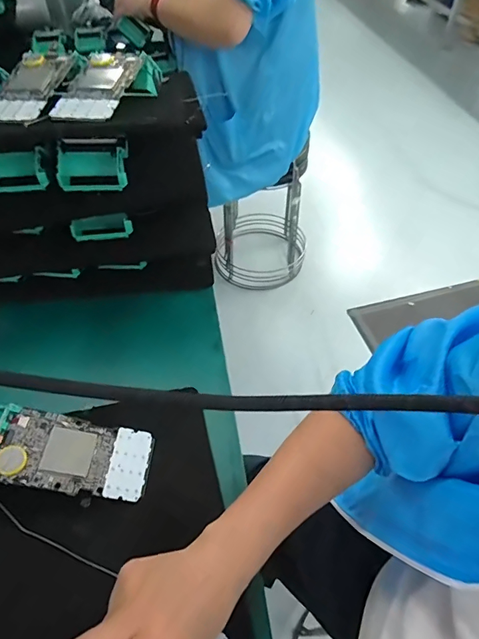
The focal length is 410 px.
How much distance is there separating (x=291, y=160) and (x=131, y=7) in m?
0.546

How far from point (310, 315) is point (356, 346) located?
22.4 cm

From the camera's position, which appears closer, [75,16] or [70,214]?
[70,214]

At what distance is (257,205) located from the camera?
5.990 feet

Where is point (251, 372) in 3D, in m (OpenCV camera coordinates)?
(0.048, 0.217, 1.675)

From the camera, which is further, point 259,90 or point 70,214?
point 259,90

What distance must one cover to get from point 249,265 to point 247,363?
0.458 metres

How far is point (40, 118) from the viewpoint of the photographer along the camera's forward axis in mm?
417

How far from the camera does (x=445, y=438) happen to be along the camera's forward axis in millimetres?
271

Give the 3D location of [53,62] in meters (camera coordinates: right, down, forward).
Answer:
(-0.218, -0.301, 0.478)

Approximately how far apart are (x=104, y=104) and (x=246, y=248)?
1.424m

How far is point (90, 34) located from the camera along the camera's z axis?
3.305ft

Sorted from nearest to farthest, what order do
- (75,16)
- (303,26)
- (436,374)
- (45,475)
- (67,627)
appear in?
(436,374)
(45,475)
(67,627)
(303,26)
(75,16)

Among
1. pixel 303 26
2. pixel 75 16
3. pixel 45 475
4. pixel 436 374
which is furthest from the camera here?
pixel 75 16

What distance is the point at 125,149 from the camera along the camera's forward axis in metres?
0.441

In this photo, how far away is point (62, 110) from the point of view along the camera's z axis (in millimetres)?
412

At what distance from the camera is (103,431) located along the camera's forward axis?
1.293 feet

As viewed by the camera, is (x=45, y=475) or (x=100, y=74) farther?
(x=100, y=74)

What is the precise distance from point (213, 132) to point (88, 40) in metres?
0.365

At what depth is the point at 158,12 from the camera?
36.01 inches

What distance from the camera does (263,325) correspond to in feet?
5.568

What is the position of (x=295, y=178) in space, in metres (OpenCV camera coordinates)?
(0.179, -0.447, 1.297)

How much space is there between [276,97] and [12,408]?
99.7cm
